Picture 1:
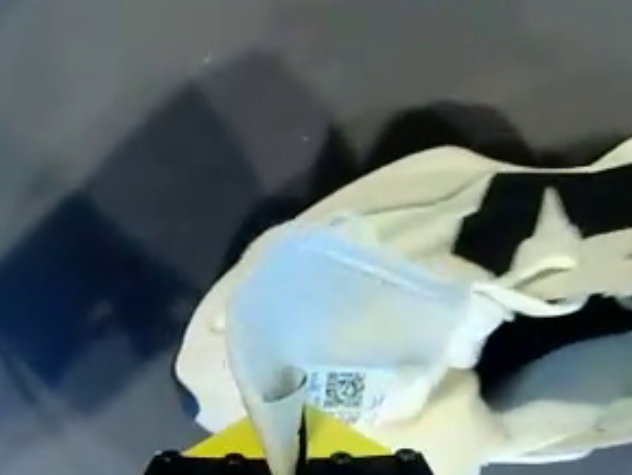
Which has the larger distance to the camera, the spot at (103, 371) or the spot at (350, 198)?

spot at (103, 371)

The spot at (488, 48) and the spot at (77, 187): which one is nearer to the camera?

spot at (488, 48)

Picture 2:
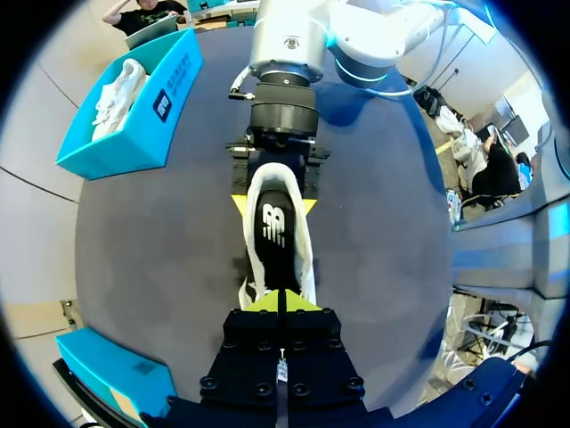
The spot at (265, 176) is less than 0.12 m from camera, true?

No

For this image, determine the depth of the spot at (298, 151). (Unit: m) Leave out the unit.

0.225

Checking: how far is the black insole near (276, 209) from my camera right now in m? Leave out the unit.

0.262

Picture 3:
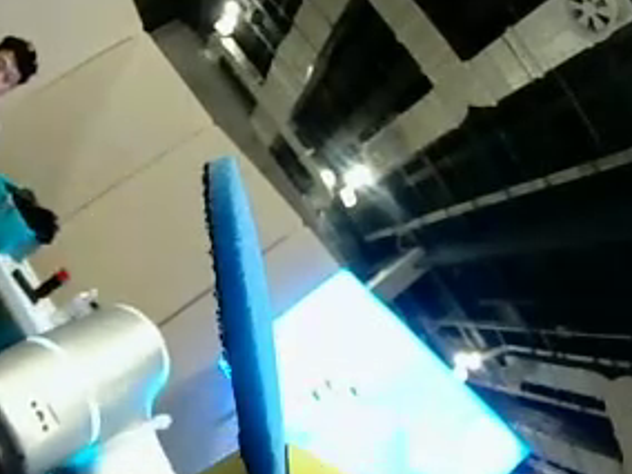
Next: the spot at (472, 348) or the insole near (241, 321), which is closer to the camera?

insole near (241, 321)

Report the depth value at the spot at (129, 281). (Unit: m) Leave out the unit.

2.069

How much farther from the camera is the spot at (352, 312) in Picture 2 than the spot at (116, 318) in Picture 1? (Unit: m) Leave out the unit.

0.057

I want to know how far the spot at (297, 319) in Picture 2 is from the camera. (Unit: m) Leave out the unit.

0.080

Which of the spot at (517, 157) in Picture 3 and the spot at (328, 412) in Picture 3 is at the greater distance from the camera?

spot at (517, 157) in Picture 3

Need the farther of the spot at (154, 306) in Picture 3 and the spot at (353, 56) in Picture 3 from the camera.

spot at (353, 56) in Picture 3

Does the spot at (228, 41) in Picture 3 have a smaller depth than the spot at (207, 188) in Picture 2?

No

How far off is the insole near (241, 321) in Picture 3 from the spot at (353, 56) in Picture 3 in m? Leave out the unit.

5.697

